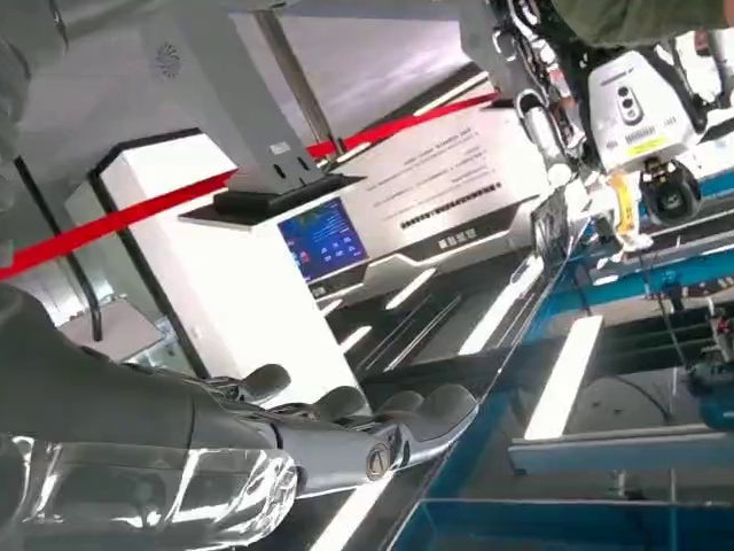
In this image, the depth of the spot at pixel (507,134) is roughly 7.1 metres.
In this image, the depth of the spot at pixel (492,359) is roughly 4.0 metres.
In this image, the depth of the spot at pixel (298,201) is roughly 1.3 metres.
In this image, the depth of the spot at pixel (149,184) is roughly 3.4 metres.
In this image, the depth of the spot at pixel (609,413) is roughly 4.1 metres.
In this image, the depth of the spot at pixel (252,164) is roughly 1.3 metres.
